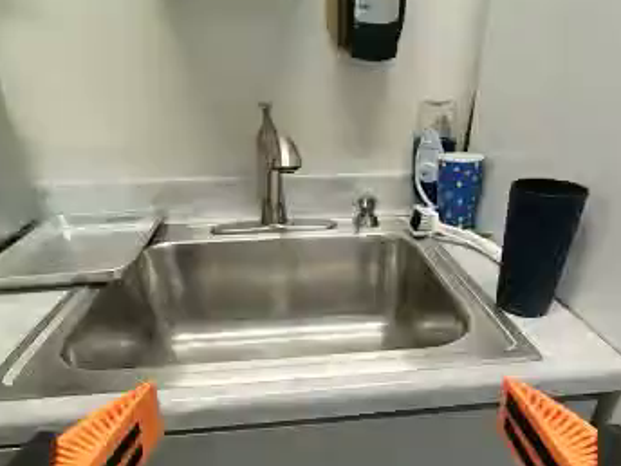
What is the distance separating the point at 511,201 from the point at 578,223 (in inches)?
3.22

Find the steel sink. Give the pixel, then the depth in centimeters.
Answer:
(291, 313), 90.4 centimeters

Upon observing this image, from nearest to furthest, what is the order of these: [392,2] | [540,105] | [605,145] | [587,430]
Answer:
[587,430] < [605,145] < [540,105] < [392,2]

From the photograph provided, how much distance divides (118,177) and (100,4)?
0.318 meters

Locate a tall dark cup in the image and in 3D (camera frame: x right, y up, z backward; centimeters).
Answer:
[544, 246], at (29.0, -1.8, -52.8)

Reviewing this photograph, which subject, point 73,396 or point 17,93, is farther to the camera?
point 17,93

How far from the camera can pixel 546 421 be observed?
136 millimetres

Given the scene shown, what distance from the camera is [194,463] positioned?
45.7 cm

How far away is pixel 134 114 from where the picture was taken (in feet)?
3.045

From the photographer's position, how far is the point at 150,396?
17.1 centimetres

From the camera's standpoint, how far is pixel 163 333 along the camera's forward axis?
0.864 metres

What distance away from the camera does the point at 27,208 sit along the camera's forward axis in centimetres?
90.5

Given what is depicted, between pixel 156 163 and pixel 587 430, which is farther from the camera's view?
pixel 156 163

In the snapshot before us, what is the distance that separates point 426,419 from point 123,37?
2.819 ft

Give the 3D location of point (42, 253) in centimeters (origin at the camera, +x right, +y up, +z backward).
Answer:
(-47.1, -4.0, -77.4)

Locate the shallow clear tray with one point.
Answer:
(69, 250)

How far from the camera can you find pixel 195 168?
3.202 feet

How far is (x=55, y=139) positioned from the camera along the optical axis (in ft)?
3.044

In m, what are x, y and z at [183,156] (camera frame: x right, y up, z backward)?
(-0.272, 0.159, -0.965)

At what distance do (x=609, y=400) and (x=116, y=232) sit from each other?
0.902 meters

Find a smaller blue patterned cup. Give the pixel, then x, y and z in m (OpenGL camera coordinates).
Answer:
(459, 183), at (0.285, 0.092, -0.837)
